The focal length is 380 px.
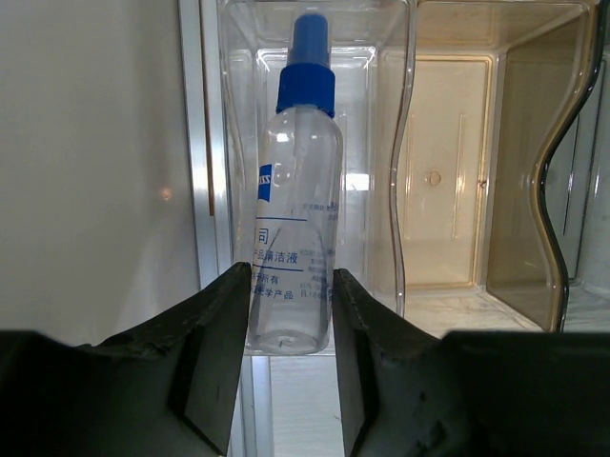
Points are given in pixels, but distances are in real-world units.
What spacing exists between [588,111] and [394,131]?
0.415 feet

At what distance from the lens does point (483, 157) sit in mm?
229

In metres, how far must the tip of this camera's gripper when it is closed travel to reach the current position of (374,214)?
0.10

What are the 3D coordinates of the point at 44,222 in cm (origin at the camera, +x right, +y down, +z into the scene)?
(-14.8, -0.6, 21.1)

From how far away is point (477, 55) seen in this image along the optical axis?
21.6cm

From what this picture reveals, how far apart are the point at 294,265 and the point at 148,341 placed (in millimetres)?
65

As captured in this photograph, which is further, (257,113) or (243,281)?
(257,113)

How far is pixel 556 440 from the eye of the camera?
0.03m

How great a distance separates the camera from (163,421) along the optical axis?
6.5 cm

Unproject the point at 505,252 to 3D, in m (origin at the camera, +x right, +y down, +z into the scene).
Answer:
(0.119, 0.012, 0.221)

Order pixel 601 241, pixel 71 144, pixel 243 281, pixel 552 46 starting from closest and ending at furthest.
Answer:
1. pixel 243 281
2. pixel 552 46
3. pixel 71 144
4. pixel 601 241

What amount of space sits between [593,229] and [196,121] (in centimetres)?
25.7

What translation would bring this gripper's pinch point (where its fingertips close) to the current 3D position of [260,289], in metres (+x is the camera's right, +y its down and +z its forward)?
(-0.010, 0.004, -0.017)

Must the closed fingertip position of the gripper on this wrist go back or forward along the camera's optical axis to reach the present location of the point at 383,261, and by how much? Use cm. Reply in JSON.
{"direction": "forward", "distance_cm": 8.9}

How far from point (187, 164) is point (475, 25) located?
6.57 inches

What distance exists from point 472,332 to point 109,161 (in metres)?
0.21

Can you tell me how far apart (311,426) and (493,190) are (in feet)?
0.66

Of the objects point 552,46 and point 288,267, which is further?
point 552,46

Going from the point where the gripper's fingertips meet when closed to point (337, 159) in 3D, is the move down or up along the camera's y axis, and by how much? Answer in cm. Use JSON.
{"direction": "up", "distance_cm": 4.3}

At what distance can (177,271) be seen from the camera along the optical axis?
23.0cm

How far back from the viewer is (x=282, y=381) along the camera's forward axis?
0.842ft

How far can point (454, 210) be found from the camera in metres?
0.24

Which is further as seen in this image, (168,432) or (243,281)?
(243,281)

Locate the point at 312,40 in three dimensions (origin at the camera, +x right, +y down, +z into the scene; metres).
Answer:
(0.003, -0.071, 0.138)

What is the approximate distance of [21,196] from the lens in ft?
0.68

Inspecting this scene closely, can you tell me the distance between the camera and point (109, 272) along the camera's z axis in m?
0.21

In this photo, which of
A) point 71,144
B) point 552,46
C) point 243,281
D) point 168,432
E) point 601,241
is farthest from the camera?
point 601,241
